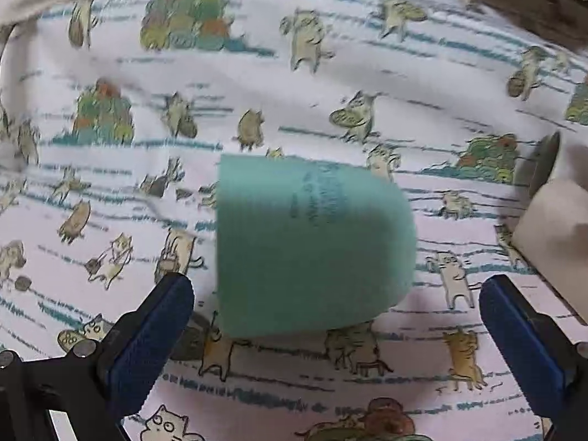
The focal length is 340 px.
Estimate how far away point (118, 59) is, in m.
0.236
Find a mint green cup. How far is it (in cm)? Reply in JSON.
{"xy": [315, 243], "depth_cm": 13.1}
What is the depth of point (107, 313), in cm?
16.0
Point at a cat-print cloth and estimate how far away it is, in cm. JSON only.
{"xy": [109, 107], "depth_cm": 26.7}
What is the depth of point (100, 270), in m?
0.183
